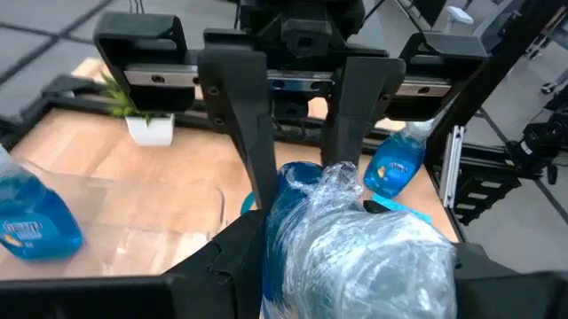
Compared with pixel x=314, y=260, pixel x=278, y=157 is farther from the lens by 467 mm.
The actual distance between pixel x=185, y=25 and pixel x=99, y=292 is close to 2937 mm.
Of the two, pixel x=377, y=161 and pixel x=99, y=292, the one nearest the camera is pixel x=99, y=292.
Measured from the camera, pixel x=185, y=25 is 2545 mm away.
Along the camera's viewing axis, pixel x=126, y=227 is 383 mm out.
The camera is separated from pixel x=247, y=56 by 121 mm.
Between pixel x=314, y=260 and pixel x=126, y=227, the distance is 393 mm.
